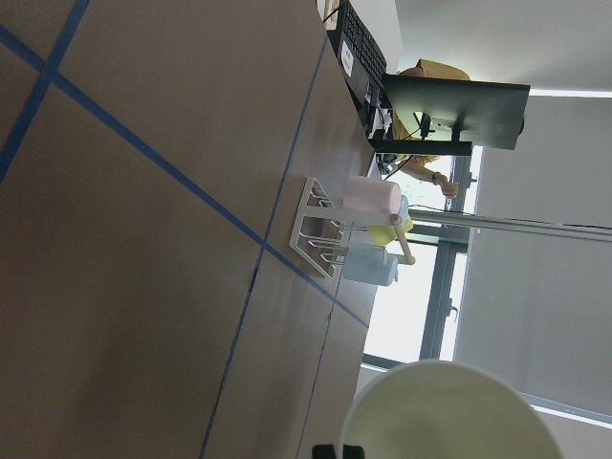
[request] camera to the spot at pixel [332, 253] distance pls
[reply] The depth is 93.4 cm.
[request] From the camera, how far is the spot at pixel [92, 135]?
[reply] Depth: 37.1 cm.
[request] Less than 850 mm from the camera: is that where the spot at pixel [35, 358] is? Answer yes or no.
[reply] Yes.
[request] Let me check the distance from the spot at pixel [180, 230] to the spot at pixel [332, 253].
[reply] Looks like 48.6 cm.
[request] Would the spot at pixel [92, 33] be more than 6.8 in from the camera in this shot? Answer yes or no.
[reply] Yes.
